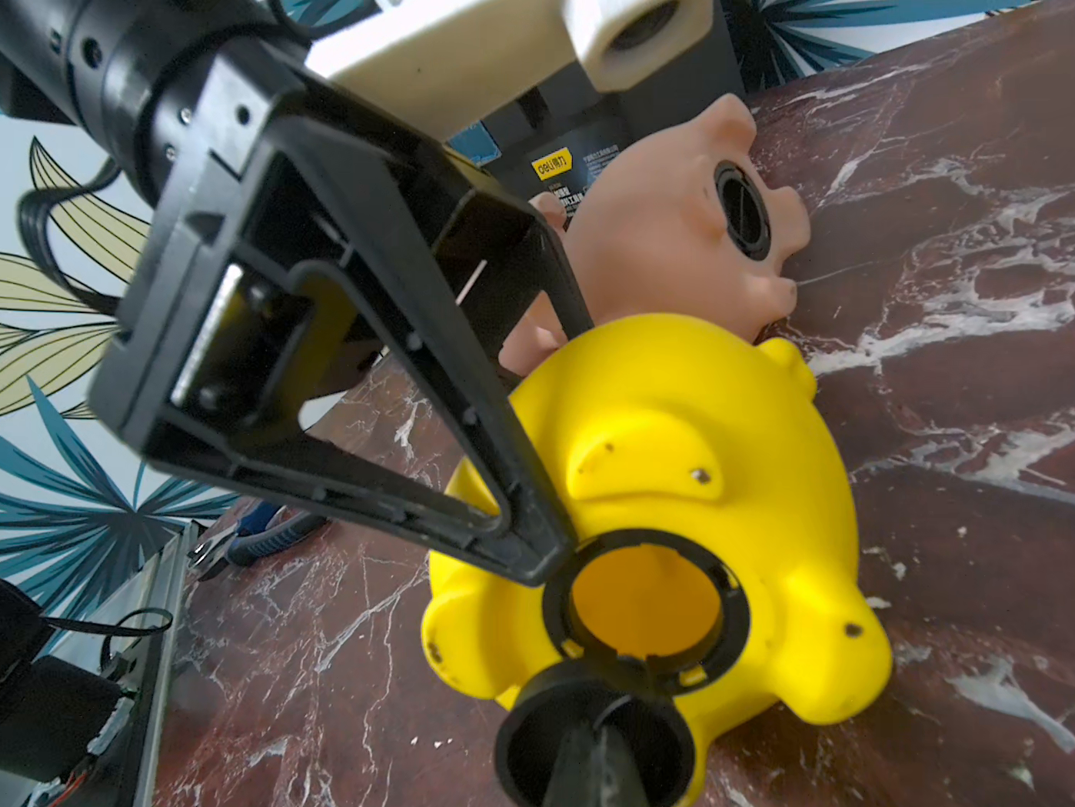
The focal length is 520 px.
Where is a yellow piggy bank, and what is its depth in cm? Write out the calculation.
Position in the image: (677, 431)
Endpoints: (550, 476), (891, 662)
Size in pixels = sqrt((891 - 550)^2 + (662 - 476)^2) = 388 px
Actual size ≈ 7.2 cm
Depth = focal length * actual size / size in pixels = 520 * 7.2 / 388 = 9.6 cm
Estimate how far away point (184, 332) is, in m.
0.085
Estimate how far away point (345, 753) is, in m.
0.246
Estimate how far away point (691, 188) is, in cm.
20.3
